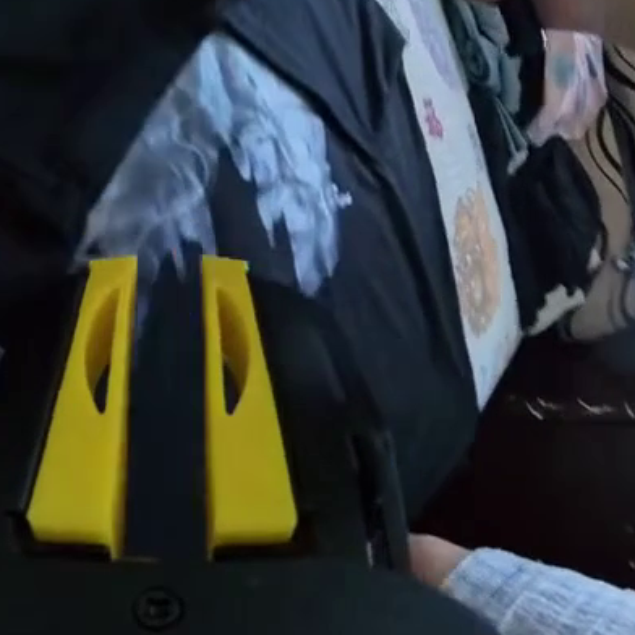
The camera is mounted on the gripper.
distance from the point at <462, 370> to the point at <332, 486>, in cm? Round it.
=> Best guess: 43 centimetres.
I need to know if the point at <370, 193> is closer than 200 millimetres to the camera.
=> no
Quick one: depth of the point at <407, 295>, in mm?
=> Around 369 millimetres.
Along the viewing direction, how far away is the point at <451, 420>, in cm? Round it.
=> Approximately 45 centimetres.
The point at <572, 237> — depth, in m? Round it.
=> I'd say 0.75 metres.
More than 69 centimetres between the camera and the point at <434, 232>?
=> no
